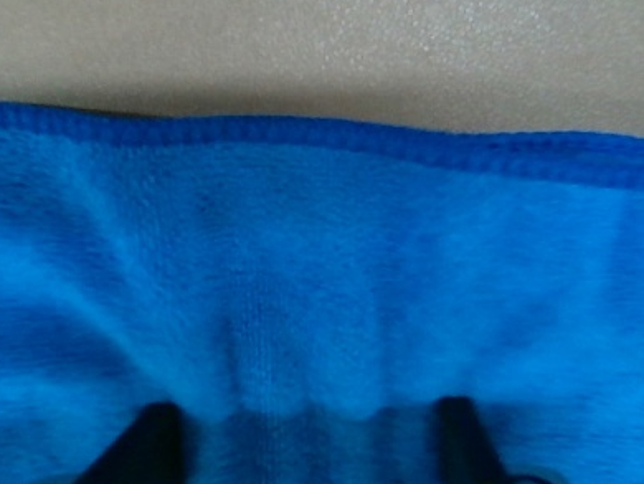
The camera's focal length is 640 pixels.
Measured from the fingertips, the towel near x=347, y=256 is 5.5 centimetres away.
